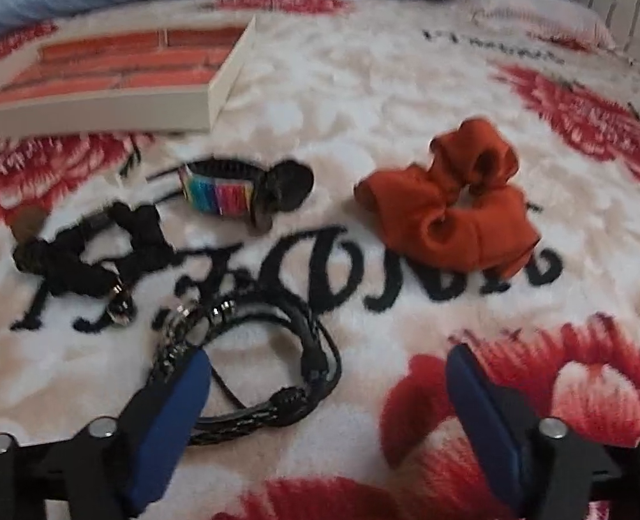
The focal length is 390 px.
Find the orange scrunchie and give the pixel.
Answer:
(453, 208)

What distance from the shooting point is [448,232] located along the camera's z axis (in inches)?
6.27

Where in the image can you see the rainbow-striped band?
(223, 196)

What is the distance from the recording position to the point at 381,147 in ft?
0.83

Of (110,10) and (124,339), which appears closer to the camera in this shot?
(124,339)

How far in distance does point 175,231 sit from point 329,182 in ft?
0.30

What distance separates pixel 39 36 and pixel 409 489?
0.90 meters

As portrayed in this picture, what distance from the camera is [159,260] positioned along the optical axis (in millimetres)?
173

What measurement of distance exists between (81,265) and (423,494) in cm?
16.7

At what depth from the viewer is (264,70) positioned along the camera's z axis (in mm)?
348

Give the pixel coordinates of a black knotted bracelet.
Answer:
[89, 252]

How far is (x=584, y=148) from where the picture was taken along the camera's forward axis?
0.30 metres

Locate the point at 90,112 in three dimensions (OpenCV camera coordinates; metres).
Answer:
(-0.175, -0.110, 0.247)

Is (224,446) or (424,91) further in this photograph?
(424,91)

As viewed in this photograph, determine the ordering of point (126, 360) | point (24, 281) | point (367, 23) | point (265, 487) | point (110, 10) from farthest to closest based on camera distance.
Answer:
point (110, 10) > point (367, 23) > point (24, 281) > point (126, 360) > point (265, 487)

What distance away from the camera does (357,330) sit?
0.16 m

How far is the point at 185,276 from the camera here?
176 millimetres

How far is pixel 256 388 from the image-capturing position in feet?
0.44

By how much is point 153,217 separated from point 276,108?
0.15 m

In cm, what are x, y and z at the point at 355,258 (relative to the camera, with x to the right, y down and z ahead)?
(1.6, -0.1, 18.2)
